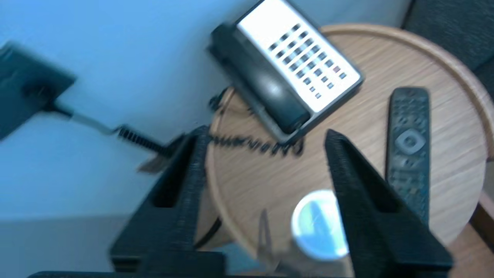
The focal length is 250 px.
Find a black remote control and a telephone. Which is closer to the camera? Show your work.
Black remote control: pixel (409, 121), depth ~ 34.0 cm
Telephone: pixel (295, 78), depth ~ 38.4 cm
Depths: 34.0 < 38.4
Closer: black remote control
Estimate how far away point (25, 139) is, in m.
0.444
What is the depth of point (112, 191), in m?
0.729
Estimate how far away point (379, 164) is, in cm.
35.9
